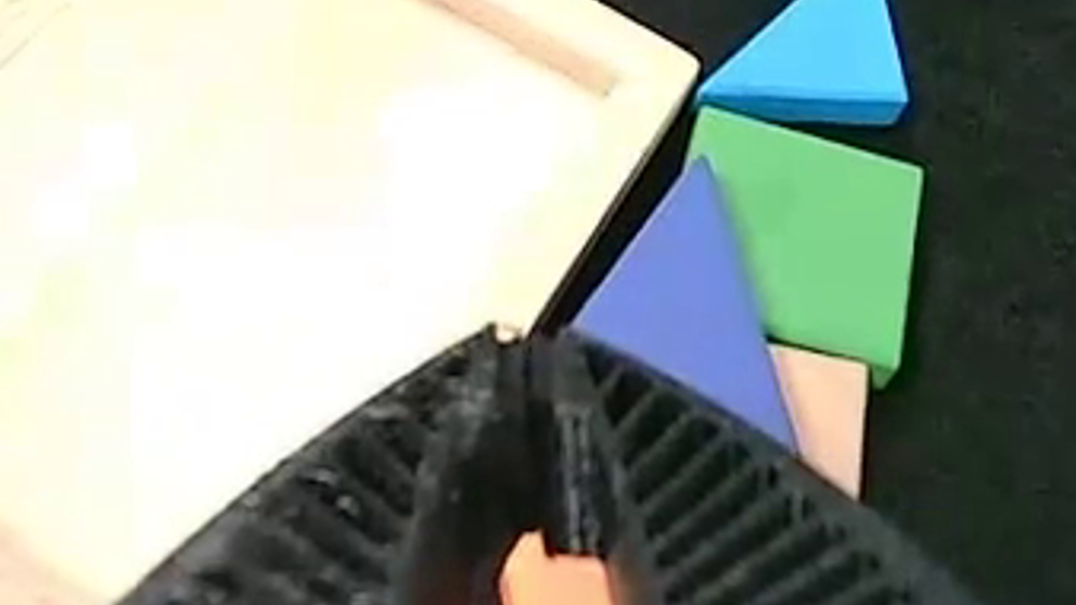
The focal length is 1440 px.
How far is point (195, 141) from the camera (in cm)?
20.5
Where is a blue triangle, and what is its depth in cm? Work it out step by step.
Pixel: (819, 58)
Edges: (780, 16), (876, 122)
Size in pixels = √((876 - 780)² + (122 - 16)²) = 143 px
Physical size ≈ 2.3 cm
Depth = focal length × physical size / size in pixels = 1440 × 2.3 / 143 = 23.2 cm
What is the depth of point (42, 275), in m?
0.19
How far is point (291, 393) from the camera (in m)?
0.19
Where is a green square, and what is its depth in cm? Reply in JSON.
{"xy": [819, 208], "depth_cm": 21.4}
